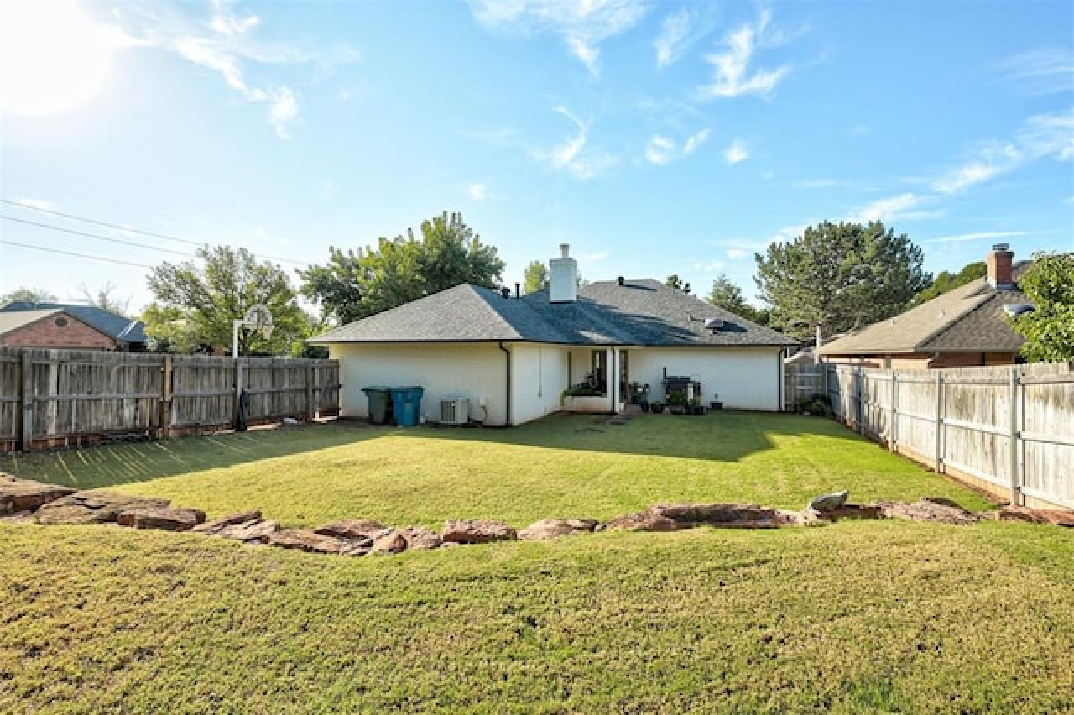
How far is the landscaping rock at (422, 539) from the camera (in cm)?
412.5
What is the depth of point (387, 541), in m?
4.020
